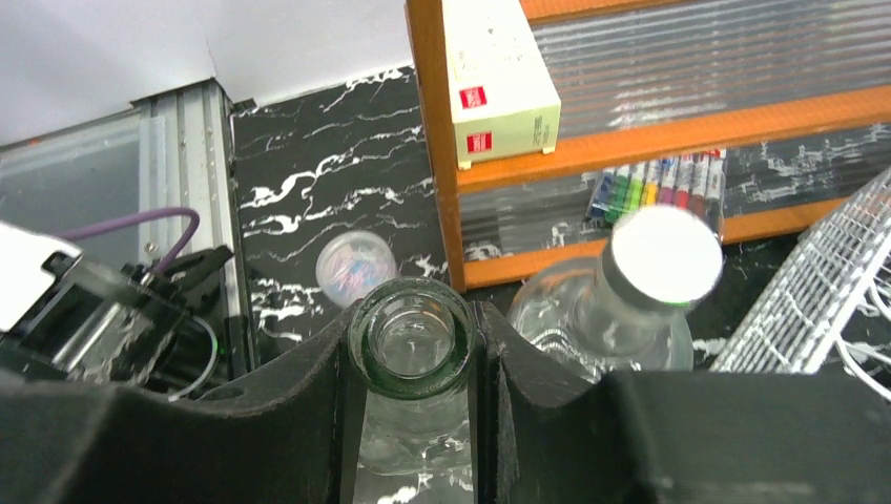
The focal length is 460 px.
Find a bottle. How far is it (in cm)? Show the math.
Pixel: (413, 330)
Edge pixels: (365, 379), (467, 369)
Size in the image = √((467 − 365)² + (379 − 369)²) = 102 px
Actual size ≈ 2.6 cm
Depth = focal length × actual size / size in the image = 460 × 2.6 / 102 = 11.7 cm
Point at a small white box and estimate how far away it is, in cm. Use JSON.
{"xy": [502, 93], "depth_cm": 22.5}
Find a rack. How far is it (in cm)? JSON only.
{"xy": [836, 110], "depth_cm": 24.9}
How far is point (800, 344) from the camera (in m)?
0.218
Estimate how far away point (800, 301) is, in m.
0.264
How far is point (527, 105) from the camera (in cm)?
22.1
